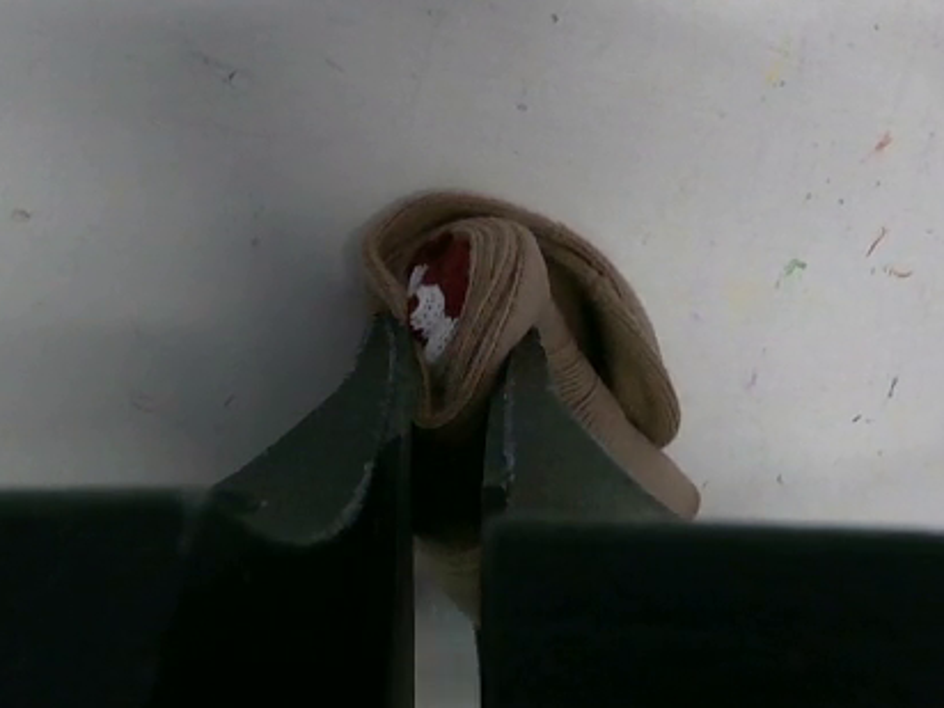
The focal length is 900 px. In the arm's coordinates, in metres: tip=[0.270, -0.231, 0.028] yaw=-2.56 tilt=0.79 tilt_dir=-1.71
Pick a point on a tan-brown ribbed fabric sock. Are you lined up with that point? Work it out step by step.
Tan-brown ribbed fabric sock: pixel (475, 271)
Spot straight below the gripper: (412, 299)
Gap right in the image ≈ -0.001 m
Gap up in the image ≈ 0.014 m
Image right, in the arm's axes = (cos(yaw), sin(yaw)) = (cos(-2.56), sin(-2.56)) = (-0.836, -0.549)
Image up, in the arm's axes = (-sin(yaw), cos(yaw)) = (0.549, -0.836)
Move = gap right × image right + gap up × image up = -0.001 × (-0.836, -0.549) + 0.014 × (0.549, -0.836) = (0.009, -0.011) m
New position = tip + move = (0.270, -0.231) + (0.009, -0.011) = (0.279, -0.242) m
Distance to move = √(0.009² + (-0.011)²) = 0.014 m
Lined up (within 0.02 m)? 0.014 < 0.02, so yes
